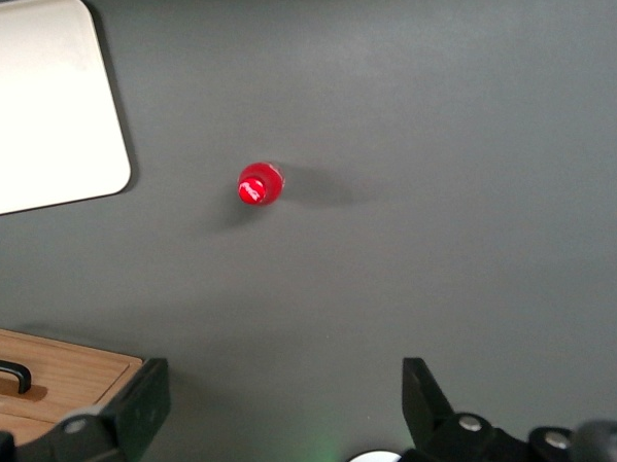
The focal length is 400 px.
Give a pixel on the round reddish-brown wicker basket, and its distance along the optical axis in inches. I can't see the round reddish-brown wicker basket here.
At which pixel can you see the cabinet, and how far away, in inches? (66, 367), 22.5 in
